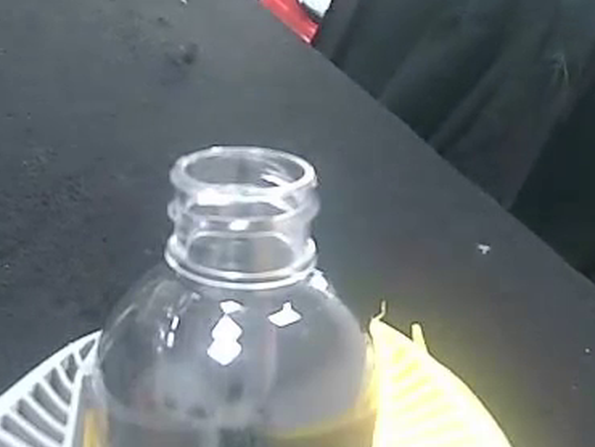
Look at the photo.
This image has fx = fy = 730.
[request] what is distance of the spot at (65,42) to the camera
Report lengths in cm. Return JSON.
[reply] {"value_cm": 36.8}
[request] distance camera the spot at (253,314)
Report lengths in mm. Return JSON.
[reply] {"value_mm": 105}
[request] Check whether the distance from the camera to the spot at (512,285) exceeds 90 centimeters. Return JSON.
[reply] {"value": false}
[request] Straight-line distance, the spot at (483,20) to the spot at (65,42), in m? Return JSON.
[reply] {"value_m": 0.348}
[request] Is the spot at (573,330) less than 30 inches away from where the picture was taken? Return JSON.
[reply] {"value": true}
